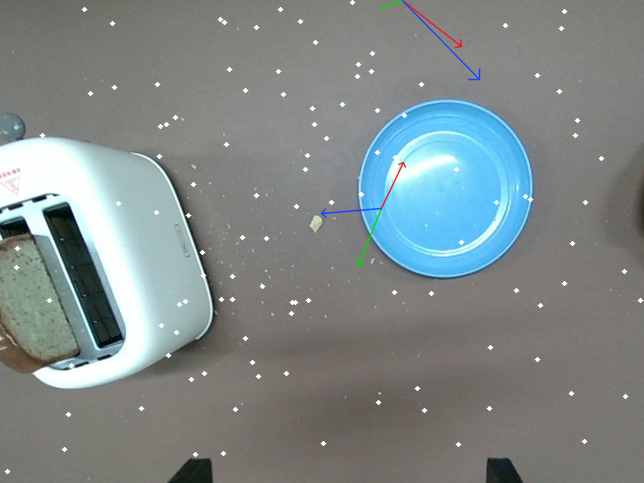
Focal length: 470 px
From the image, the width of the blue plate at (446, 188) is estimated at 19.8 cm.
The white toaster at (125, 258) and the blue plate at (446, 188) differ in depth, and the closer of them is the white toaster.
